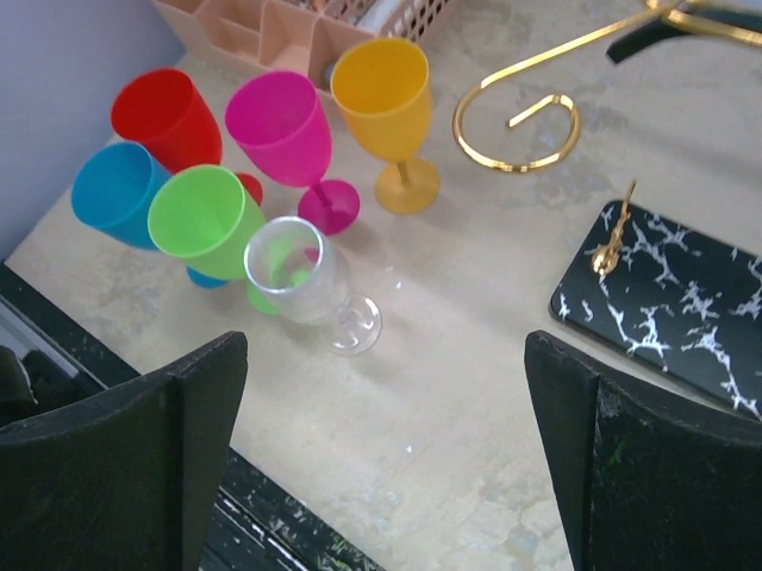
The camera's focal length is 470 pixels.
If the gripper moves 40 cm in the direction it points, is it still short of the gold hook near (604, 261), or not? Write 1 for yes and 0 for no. 0
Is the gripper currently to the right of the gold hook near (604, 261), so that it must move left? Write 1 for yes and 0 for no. 0
